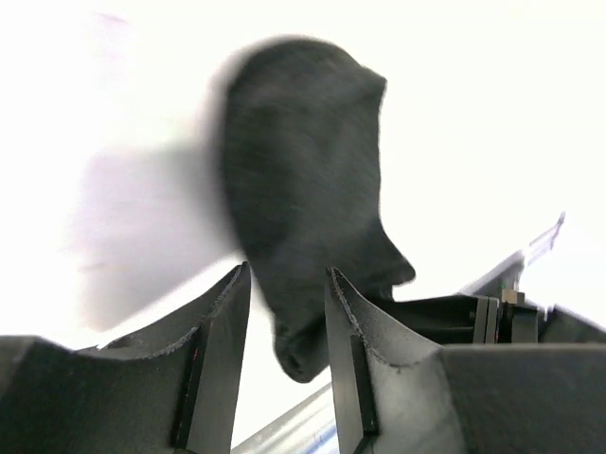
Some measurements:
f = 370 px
Along the viewing direction, how far away is the point at (263, 40)? Reply in plain English. Answer: Depth: 0.13 meters.
Could you check which is nearer to the camera, the point at (59, 26) or the point at (387, 98)? Reply in plain English. Answer: The point at (59, 26) is nearer.
Is the point at (348, 365) less than 0.051 meters away from where the picture was taken? (Y/N) Answer: N
Give me the direct distance from the point at (387, 98) to the point at (534, 248). Reply in plain English. Answer: I'd say 0.56 meters.
In this picture, how far from the camera is the point at (534, 248)? Reply in plain English. Answer: Roughly 0.62 meters.
Tell me how far into the scene the point at (309, 404) sits, measured from the camera. Reply in plain English. Answer: Depth: 0.29 meters.
